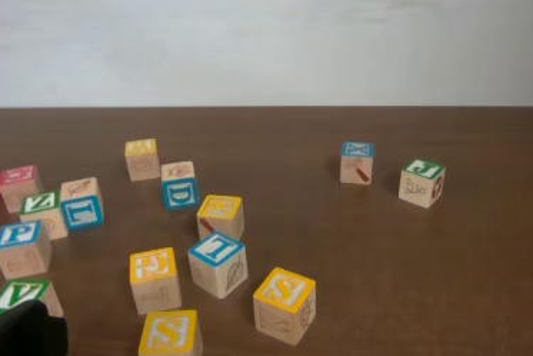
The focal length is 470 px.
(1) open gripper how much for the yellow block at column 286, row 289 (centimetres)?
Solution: About 3.0 cm.
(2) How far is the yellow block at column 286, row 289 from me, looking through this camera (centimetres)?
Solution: About 29.4 cm.
